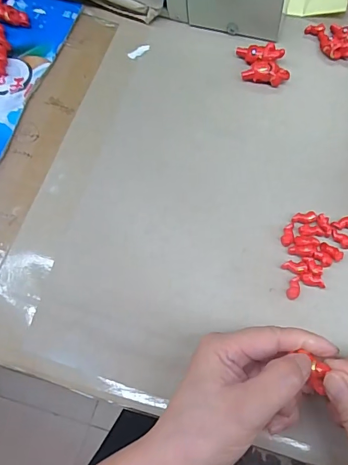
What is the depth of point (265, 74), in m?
0.357
